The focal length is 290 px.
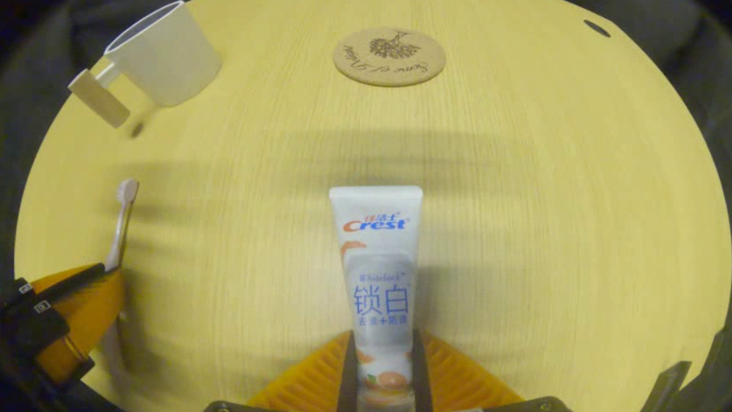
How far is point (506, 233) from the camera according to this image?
0.16 m

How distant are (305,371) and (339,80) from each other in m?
0.22

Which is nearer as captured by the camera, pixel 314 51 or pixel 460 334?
pixel 460 334

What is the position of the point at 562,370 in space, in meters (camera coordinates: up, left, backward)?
(-0.116, -0.131, -0.125)

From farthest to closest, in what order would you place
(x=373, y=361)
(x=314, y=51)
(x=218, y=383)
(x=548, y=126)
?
(x=314, y=51) > (x=548, y=126) > (x=218, y=383) > (x=373, y=361)

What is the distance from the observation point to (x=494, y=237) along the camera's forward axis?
15.9 cm

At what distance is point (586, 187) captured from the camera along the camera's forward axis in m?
0.16

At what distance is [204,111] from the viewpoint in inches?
8.22

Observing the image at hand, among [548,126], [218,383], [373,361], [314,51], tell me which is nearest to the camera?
[373,361]

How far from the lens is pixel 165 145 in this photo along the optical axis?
201mm

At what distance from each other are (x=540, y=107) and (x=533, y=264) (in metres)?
0.14

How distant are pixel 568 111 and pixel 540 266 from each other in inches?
5.96

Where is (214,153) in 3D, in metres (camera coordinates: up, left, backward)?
(0.048, 0.112, -0.191)

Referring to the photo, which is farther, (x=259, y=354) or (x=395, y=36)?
(x=395, y=36)

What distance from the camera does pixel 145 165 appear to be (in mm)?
197

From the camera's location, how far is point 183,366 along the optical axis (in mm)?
140

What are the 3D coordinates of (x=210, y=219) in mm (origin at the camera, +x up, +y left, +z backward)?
(-7, 105, -174)

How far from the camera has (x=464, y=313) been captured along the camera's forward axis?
0.477 ft

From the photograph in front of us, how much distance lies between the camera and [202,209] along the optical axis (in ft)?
0.58

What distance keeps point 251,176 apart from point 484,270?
16.2 centimetres

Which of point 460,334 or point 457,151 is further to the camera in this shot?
point 457,151

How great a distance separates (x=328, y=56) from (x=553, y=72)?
0.21 m

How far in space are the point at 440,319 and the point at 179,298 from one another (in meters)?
0.17
